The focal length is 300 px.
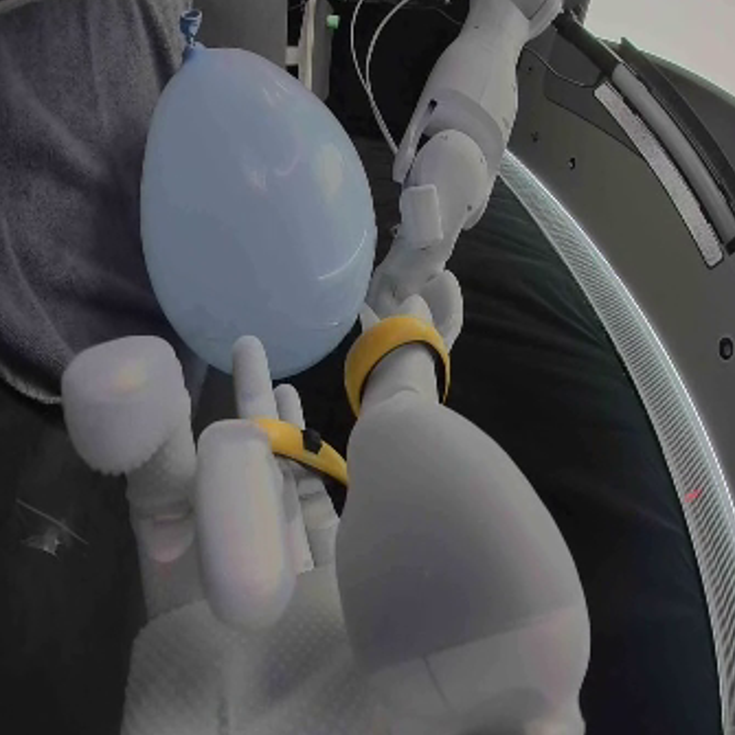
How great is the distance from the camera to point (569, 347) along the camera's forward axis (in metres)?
1.212

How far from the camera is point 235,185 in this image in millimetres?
147

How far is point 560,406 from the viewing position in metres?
1.014

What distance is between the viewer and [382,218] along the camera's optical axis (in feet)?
4.885

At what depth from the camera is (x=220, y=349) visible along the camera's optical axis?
18.7cm

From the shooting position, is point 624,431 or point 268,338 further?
point 624,431

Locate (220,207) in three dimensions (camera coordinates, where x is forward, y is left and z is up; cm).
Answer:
(15.0, 8.2, 7.5)

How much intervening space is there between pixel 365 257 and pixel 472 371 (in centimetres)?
90.7

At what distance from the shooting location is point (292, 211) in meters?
0.161

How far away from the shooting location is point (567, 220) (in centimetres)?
160.3

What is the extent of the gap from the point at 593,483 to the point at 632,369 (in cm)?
73.2

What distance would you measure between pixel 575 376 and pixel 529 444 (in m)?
0.465

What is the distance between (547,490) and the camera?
81.9 cm

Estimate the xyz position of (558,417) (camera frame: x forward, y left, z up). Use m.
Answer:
(0.984, -0.728, -0.133)

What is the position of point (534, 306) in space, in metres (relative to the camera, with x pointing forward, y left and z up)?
(1.320, -0.811, 0.263)

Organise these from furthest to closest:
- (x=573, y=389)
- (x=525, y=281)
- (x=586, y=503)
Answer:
1. (x=525, y=281)
2. (x=573, y=389)
3. (x=586, y=503)

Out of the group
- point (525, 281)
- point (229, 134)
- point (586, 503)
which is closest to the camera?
point (229, 134)

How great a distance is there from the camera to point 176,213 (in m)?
0.149

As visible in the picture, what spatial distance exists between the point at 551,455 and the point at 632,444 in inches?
21.41

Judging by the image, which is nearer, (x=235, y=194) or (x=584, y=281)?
(x=235, y=194)

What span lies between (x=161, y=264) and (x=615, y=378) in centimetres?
170.3

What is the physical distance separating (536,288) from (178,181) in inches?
64.14

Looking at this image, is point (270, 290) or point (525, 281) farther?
point (525, 281)
